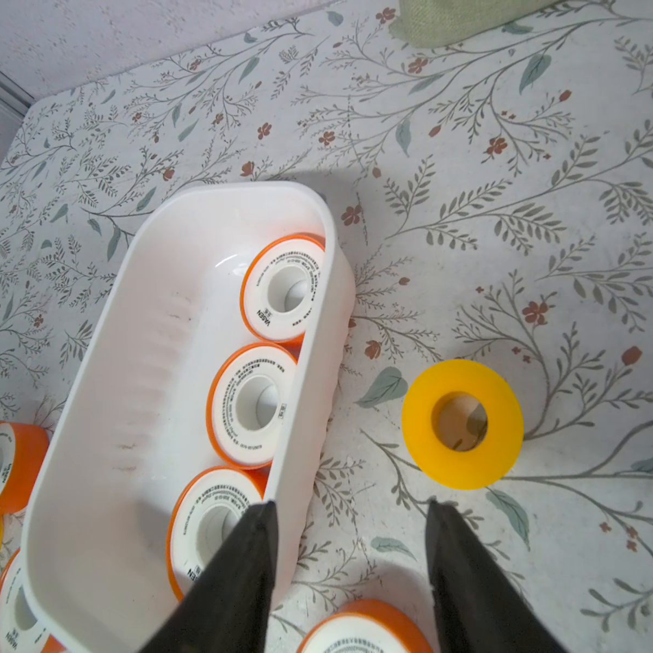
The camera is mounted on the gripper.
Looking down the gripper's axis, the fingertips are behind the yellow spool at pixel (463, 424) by 0.096 metres.
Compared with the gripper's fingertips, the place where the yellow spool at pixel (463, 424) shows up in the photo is higher.
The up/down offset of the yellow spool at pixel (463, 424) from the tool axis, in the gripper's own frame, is 0.052 metres down.
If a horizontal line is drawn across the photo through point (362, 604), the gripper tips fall above it.
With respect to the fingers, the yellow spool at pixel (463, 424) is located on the right.
